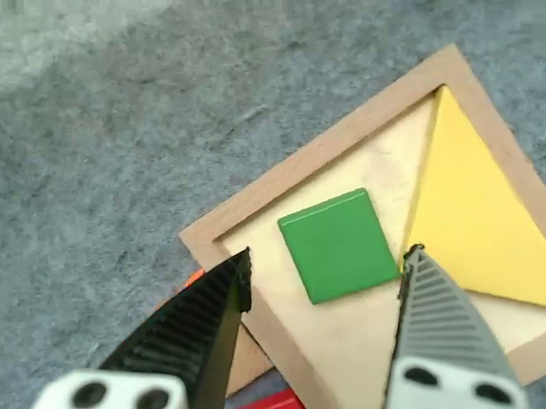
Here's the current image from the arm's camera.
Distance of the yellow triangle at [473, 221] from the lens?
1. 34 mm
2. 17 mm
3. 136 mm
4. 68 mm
3.
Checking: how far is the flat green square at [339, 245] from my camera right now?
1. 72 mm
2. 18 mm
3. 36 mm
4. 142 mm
4.
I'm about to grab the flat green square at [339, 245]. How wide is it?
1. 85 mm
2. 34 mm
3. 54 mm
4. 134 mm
2.
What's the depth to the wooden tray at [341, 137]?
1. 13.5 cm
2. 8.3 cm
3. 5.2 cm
1.
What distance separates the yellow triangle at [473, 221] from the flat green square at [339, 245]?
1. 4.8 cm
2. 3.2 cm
1.
